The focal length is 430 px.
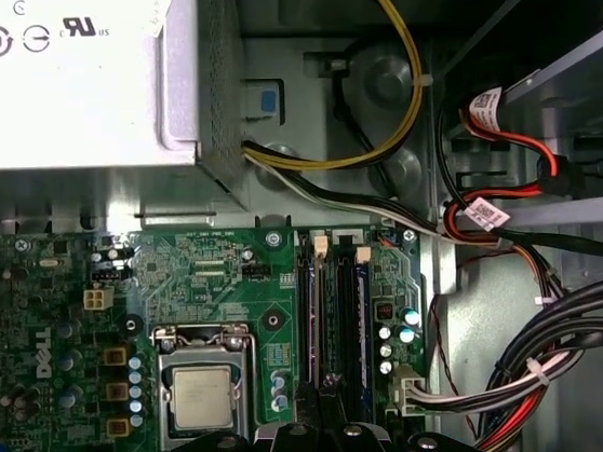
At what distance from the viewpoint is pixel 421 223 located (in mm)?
223

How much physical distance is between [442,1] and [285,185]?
0.119m

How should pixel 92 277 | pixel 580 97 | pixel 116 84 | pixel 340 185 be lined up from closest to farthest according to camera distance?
pixel 116 84, pixel 580 97, pixel 92 277, pixel 340 185

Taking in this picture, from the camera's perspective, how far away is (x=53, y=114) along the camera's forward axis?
0.282 ft

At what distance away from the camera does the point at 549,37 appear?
15.1 centimetres

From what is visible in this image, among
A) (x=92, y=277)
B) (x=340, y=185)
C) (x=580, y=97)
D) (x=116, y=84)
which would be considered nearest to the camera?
(x=116, y=84)

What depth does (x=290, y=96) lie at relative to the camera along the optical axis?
0.244 metres

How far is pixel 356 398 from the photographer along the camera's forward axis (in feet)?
0.707

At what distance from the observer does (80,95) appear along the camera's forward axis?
8.6 cm

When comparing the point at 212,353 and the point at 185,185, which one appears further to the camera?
the point at 212,353

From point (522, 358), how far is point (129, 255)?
19.6 cm

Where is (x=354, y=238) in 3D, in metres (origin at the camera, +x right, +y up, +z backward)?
(0.029, -0.007, -0.230)

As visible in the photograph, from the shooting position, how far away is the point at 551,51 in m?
0.150

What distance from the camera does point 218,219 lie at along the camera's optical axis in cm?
23.4

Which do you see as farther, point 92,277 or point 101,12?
point 92,277

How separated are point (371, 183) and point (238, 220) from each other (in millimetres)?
77

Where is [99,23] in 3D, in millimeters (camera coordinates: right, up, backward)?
(-42, 42, -87)

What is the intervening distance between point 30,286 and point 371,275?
0.181m

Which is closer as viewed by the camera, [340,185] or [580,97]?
[580,97]

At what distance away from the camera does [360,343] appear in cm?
21.6

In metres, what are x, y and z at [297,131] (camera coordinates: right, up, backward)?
(-0.002, 0.054, -0.243)

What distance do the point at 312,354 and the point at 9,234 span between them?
17.3 cm

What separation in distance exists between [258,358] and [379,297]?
0.073m
